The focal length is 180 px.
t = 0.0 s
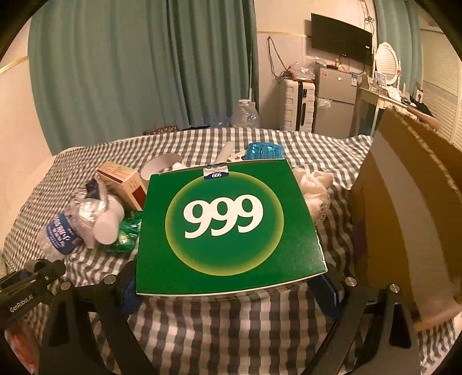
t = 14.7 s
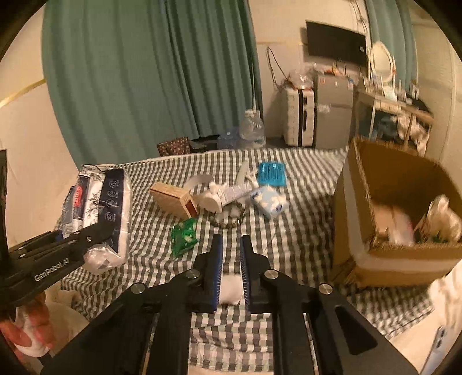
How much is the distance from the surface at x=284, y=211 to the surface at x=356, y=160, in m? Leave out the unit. 0.176
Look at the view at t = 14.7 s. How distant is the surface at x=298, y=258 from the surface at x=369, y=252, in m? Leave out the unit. 0.139
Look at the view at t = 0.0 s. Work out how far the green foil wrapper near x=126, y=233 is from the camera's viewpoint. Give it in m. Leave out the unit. 0.211
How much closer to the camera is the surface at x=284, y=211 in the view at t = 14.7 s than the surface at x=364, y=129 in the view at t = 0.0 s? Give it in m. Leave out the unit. 1.070
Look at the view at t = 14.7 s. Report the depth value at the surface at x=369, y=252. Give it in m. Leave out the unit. 0.135
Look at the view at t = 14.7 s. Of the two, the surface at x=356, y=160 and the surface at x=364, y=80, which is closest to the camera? surface at x=356, y=160
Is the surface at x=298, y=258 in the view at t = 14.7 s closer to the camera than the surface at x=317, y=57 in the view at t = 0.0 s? yep
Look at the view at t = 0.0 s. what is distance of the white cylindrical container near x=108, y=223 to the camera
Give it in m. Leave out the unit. 0.189
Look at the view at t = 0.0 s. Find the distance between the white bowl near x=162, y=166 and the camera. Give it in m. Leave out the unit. 0.346
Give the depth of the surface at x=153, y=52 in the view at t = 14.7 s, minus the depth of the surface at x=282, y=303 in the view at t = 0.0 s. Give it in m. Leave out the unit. 1.002
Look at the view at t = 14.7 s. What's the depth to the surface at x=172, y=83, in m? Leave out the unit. 1.579
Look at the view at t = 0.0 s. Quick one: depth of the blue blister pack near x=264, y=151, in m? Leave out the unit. 0.343
